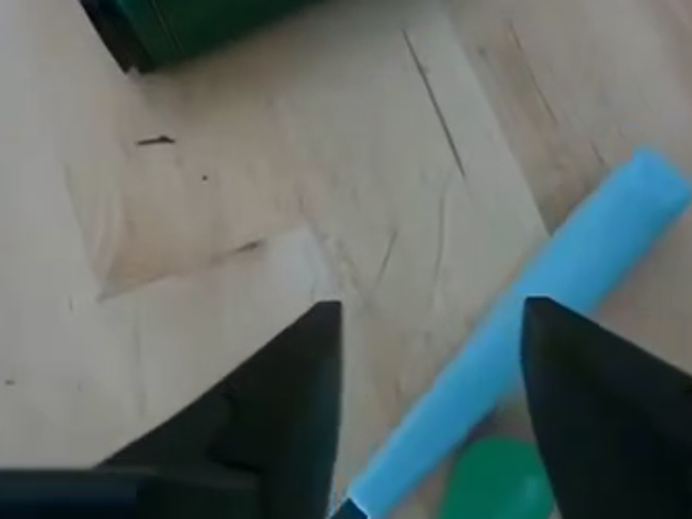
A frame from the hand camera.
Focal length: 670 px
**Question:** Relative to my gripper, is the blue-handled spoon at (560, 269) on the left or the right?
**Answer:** right

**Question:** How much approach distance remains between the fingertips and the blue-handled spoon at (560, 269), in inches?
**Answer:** about 1.0 inches

